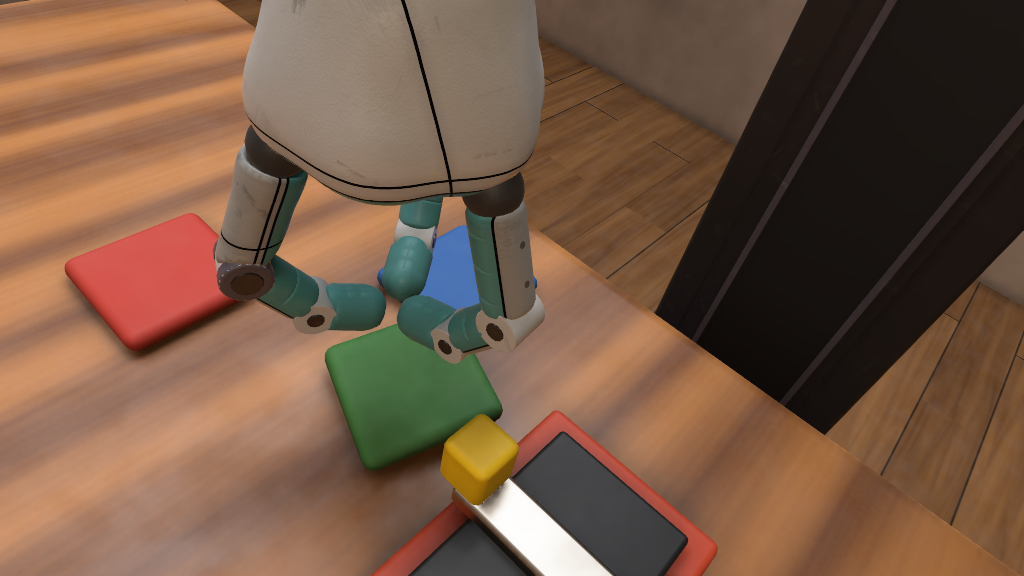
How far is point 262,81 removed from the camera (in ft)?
0.457

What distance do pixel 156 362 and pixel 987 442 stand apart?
1.536 metres

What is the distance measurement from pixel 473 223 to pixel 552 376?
0.136 m

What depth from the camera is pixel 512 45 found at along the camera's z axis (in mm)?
136

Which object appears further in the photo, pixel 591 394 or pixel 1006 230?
pixel 1006 230

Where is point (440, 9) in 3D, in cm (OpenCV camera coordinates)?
(-1.4, -5.4, 12.5)

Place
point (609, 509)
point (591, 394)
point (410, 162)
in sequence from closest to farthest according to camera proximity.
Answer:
point (410, 162), point (609, 509), point (591, 394)

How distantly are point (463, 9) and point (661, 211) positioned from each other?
5.194ft

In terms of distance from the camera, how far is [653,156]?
1833mm

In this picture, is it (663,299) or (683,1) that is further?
(683,1)

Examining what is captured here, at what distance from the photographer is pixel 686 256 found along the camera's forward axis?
0.647 metres

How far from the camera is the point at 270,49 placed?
135 mm

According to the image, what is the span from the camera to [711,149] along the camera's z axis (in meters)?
1.915

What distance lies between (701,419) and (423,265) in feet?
0.467

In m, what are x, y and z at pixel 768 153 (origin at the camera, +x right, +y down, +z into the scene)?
(0.217, -0.114, 0.540)

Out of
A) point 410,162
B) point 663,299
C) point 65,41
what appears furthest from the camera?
point 663,299

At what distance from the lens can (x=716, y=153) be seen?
1904 mm

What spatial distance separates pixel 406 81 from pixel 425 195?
0.027m

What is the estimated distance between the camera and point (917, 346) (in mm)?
1455

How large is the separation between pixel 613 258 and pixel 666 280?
0.131m

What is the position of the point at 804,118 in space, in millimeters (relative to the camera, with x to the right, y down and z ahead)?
(232, -134, 507)

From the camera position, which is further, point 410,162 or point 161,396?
point 161,396

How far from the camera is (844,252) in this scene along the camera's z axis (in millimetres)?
534
